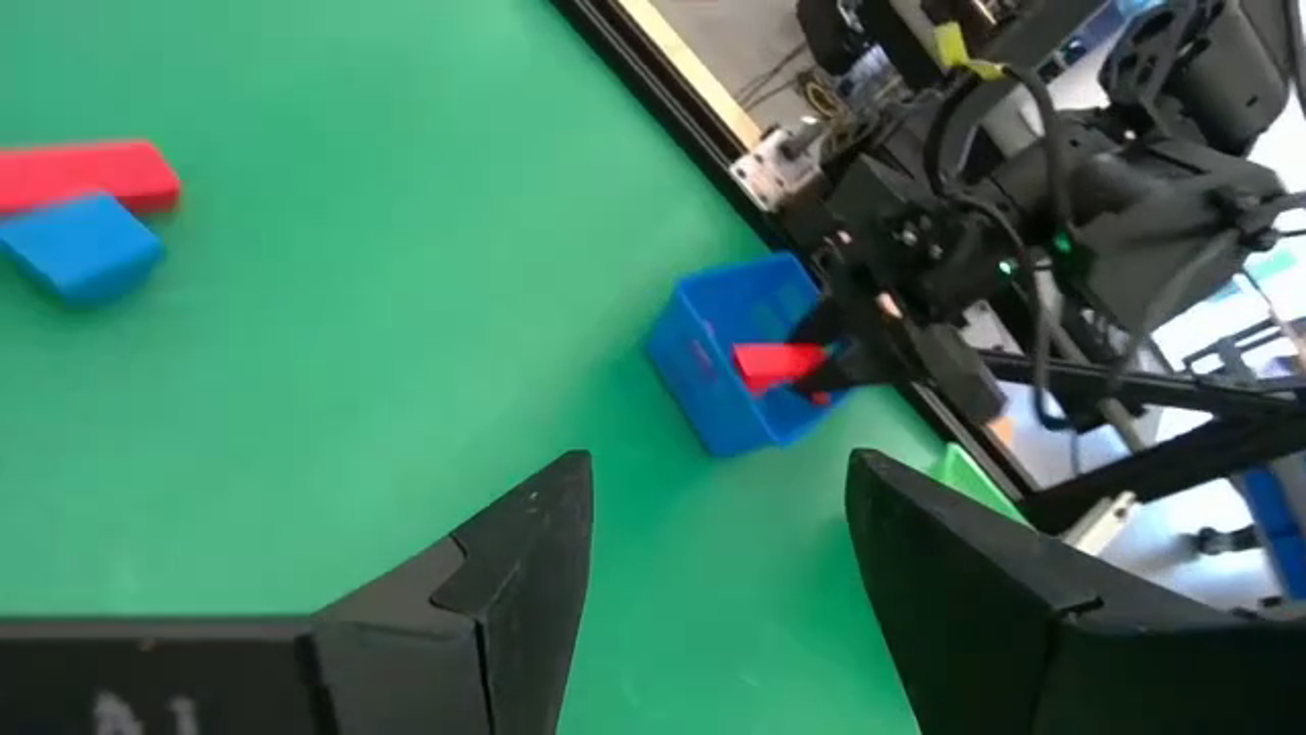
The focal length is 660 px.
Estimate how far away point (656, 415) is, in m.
0.396
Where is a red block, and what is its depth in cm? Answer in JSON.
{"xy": [52, 174], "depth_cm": 23.9}
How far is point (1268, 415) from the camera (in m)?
0.484
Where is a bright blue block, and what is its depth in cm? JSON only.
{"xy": [84, 248], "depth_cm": 22.7}
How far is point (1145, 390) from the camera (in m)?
0.525
